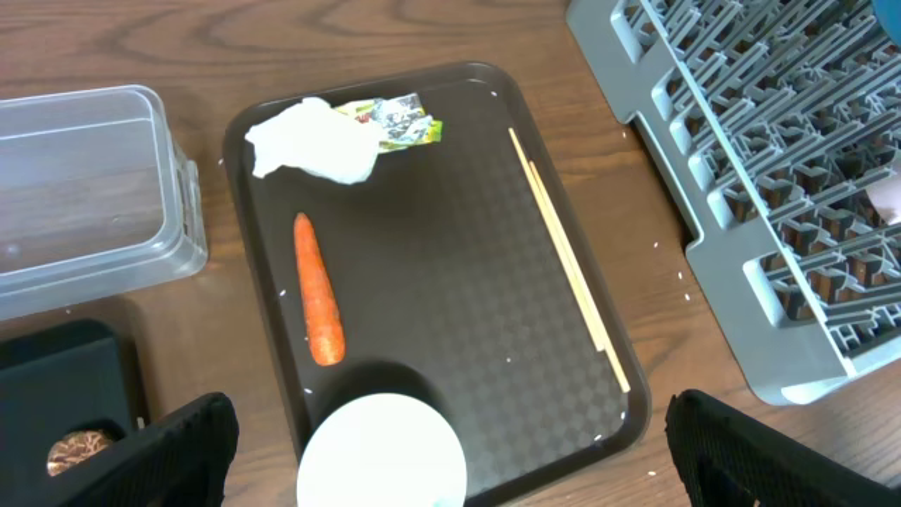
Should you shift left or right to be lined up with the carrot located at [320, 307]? Left
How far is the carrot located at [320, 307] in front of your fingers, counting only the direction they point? 24.8 cm
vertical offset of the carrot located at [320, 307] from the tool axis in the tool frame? 13.3 cm down
